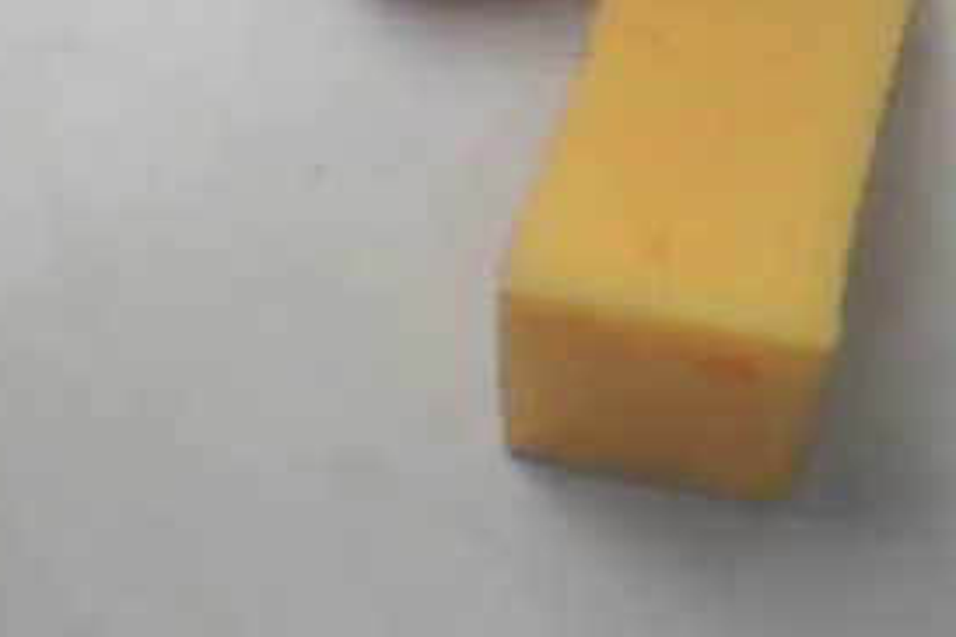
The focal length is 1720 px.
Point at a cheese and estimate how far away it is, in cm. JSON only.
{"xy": [709, 183], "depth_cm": 17.4}
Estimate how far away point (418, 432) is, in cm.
21.9
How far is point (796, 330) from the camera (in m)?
0.162
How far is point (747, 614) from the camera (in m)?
0.207
